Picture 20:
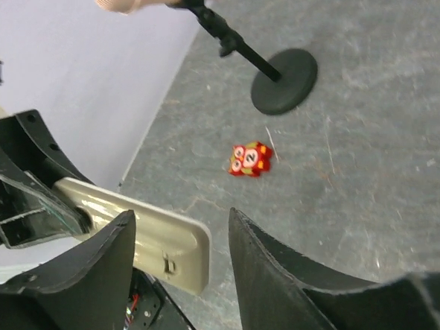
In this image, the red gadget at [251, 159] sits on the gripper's right.
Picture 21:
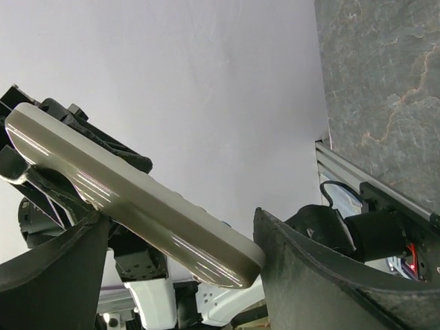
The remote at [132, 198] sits 33 millimeters from the gripper's fingertips.
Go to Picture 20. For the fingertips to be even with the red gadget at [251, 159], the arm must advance 262 millimeters.
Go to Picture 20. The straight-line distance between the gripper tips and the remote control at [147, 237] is 51 millimeters.
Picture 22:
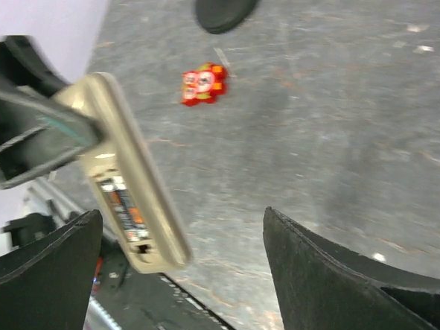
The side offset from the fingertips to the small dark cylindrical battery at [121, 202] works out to 38 millimeters to the left.
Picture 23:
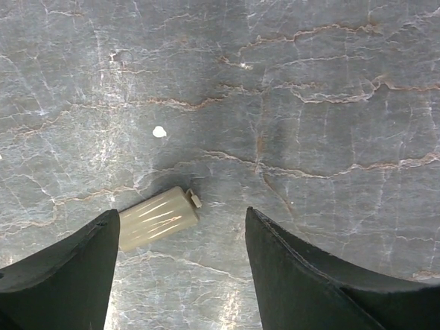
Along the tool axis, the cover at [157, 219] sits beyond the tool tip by 19 millimeters.
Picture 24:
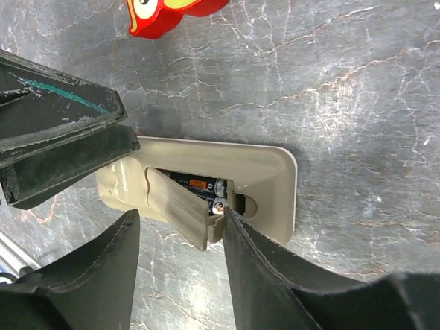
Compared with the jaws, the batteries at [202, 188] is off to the right.
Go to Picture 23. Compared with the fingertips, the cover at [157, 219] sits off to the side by 14 millimeters to the left.
